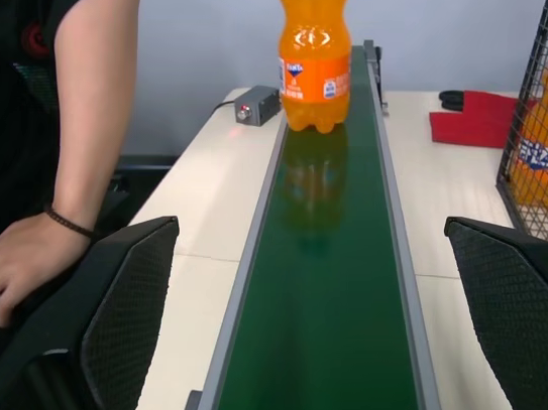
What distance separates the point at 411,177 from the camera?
1.356 ft

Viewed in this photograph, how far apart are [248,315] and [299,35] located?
8.96 inches

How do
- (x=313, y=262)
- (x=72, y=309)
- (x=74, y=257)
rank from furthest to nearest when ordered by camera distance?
1. (x=74, y=257)
2. (x=313, y=262)
3. (x=72, y=309)

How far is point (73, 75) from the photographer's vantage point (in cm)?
39.5

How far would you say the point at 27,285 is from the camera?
0.374 m

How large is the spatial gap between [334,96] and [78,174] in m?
0.270

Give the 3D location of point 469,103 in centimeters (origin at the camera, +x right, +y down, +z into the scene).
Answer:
(26.4, -13.8, 52.9)

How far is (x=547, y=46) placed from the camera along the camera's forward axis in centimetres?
31.0

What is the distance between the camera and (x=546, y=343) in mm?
66

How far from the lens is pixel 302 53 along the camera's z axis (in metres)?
0.318

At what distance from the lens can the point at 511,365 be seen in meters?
0.076

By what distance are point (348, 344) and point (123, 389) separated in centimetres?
12.6

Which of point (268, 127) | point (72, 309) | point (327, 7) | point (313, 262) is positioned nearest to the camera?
point (72, 309)

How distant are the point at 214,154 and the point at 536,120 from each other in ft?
1.158

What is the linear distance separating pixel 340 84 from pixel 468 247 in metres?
0.263

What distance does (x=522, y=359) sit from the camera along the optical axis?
0.072 m

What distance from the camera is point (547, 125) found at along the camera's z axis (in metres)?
0.311

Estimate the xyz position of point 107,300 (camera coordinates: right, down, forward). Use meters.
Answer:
(-0.026, 0.015, 0.063)

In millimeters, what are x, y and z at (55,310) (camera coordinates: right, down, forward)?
(-34, 17, 62)

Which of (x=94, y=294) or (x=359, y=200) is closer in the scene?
(x=94, y=294)

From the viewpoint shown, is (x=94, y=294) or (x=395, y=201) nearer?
(x=94, y=294)

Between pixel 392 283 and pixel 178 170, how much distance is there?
35.4 centimetres

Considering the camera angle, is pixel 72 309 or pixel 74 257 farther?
pixel 74 257
